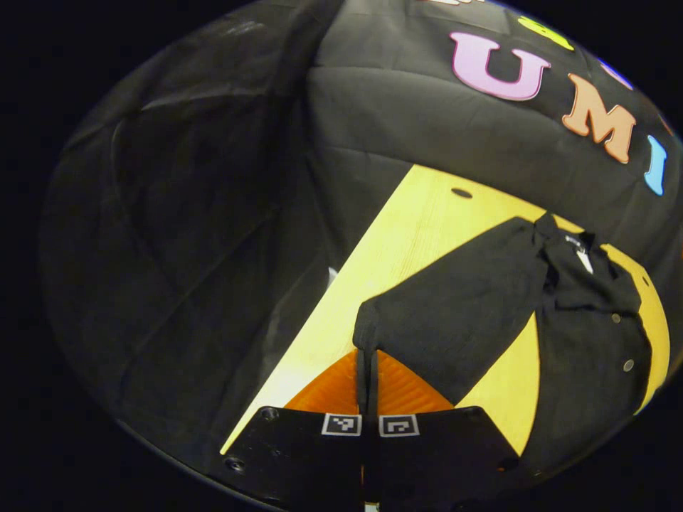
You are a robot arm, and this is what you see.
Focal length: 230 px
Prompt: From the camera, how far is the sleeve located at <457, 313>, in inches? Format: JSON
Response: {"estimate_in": 7.9}

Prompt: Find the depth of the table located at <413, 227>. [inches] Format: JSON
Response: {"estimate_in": 13.1}

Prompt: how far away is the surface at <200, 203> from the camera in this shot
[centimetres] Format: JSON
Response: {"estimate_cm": 34.7}

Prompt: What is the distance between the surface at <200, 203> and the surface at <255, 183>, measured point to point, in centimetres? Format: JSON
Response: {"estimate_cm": 18.5}

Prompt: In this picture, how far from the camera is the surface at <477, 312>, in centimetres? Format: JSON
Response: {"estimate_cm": 20.1}

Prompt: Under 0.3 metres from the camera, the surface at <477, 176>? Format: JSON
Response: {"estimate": false}

